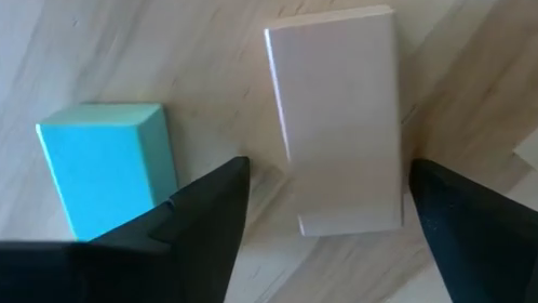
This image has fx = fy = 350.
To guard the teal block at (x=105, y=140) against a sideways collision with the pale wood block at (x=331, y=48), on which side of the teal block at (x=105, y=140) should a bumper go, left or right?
right
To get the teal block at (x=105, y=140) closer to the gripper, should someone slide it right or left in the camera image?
right
